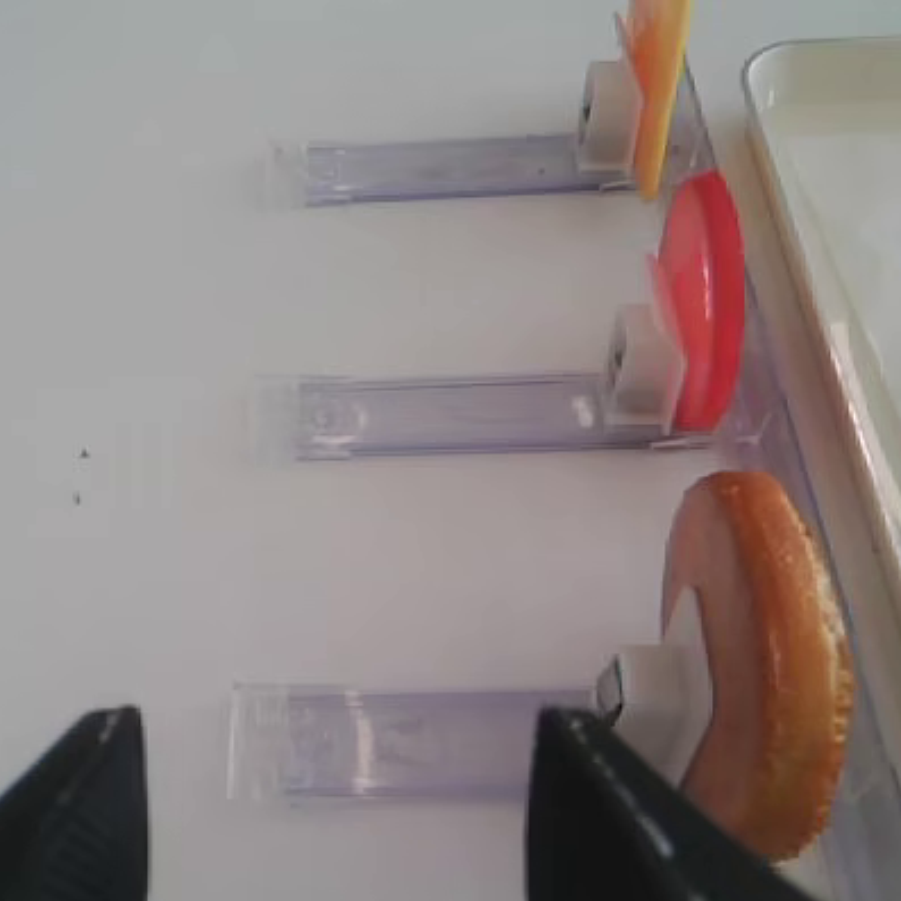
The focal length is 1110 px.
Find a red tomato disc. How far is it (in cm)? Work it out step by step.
Location: (702, 255)
Opposite edges: (701, 175), (701, 430)
Size in the image = 430 - 175 = 255 px
Real size ≈ 8.0 cm
Depth = focal length · real size / size in the image = 1110 · 8.0 / 255 = 34.8 cm
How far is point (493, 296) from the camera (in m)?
0.436
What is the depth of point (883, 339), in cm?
41.0
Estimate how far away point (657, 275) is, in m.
0.370
